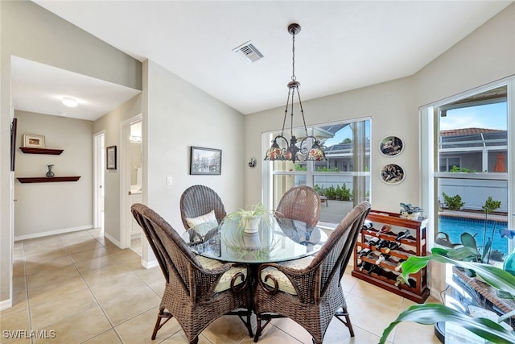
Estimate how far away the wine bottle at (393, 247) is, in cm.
241.1
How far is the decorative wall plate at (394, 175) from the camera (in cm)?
263.9
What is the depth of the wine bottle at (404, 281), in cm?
228.7
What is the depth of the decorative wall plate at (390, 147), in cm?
264.5
